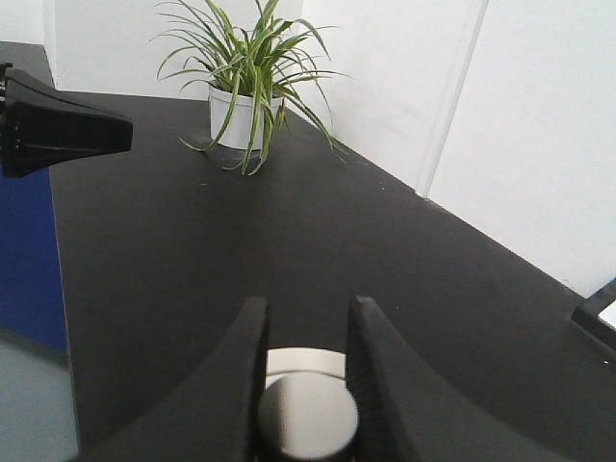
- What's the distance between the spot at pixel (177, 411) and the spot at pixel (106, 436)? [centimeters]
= 38.3
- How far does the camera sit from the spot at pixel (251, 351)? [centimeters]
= 9.1
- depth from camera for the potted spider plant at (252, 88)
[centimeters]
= 103.6
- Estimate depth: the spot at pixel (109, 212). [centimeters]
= 72.6
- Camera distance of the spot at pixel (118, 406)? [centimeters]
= 42.1
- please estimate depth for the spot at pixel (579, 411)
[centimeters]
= 52.3
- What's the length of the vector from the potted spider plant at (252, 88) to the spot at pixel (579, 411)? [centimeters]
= 82.2
